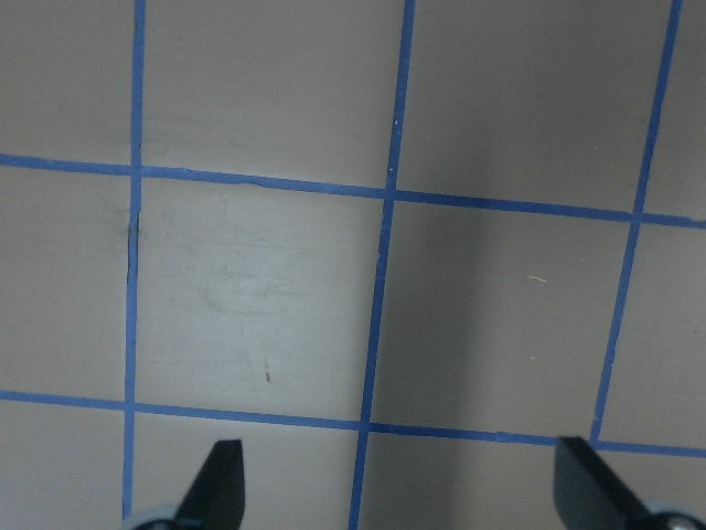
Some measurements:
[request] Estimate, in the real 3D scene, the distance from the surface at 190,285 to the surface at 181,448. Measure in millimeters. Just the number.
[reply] 174
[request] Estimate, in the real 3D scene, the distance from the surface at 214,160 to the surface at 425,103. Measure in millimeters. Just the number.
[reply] 205
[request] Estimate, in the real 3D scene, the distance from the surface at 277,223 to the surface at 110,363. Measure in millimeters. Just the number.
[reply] 222
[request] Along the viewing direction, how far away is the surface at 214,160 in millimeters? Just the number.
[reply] 481
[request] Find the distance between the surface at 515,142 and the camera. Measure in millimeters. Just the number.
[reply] 482
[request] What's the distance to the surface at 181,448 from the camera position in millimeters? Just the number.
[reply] 529
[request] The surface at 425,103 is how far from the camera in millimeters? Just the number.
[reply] 475
